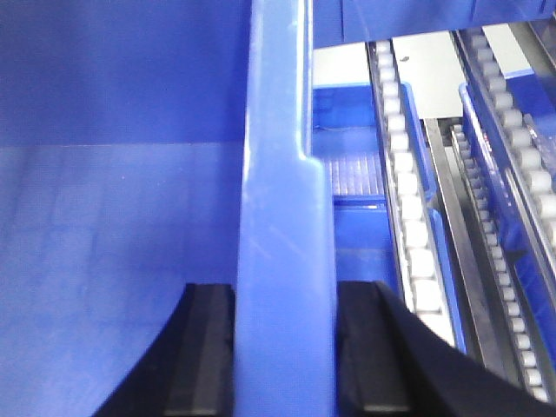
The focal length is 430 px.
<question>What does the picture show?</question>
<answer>A close view of blue plastic bins beside metal tracks with white rollers, with dark gripper fingers at the bottom edge.</answer>
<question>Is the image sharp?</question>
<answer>No, it's somewhat soft and blurry.</answer>
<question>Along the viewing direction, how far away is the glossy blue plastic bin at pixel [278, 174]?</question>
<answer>10.6 centimetres.</answer>
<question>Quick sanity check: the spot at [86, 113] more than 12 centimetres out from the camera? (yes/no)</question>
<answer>Yes.</answer>
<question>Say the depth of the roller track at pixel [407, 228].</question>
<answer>45.4 centimetres.</answer>
